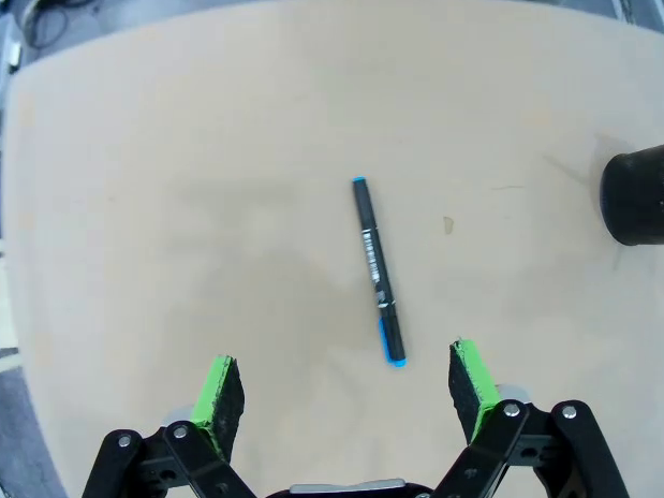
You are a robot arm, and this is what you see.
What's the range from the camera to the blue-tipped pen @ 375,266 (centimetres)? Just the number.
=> 26
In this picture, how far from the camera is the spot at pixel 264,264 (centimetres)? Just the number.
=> 26
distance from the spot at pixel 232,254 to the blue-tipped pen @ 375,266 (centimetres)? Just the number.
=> 10
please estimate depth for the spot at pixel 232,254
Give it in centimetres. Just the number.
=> 26
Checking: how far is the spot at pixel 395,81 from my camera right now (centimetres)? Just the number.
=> 26
